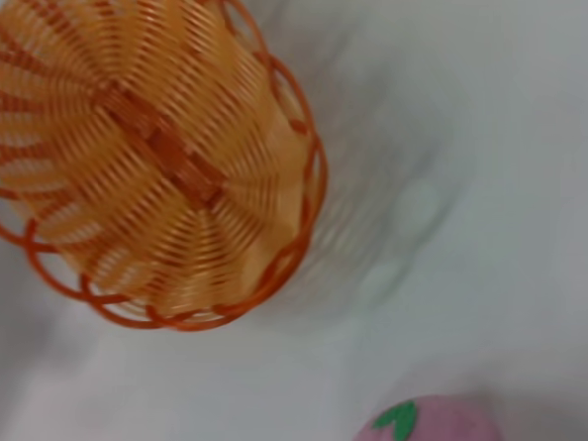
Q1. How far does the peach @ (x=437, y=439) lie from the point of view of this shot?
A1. 18 centimetres

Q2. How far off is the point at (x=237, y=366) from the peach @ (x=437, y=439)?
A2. 9 centimetres

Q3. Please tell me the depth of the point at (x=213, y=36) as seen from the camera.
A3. 24 centimetres

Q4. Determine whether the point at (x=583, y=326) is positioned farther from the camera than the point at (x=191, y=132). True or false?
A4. False

